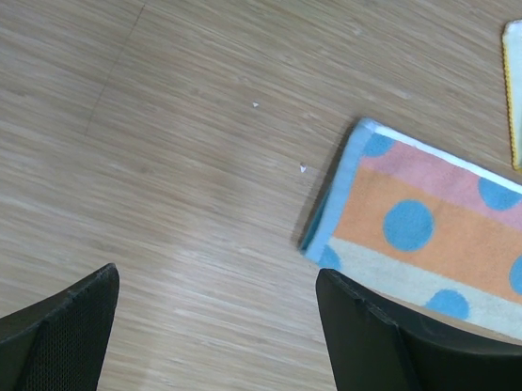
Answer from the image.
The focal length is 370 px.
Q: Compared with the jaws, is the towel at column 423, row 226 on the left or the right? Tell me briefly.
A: In this image, the towel at column 423, row 226 sits on the gripper's right.
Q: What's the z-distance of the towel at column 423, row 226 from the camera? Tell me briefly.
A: The depth of the towel at column 423, row 226 is 32.1 centimetres.
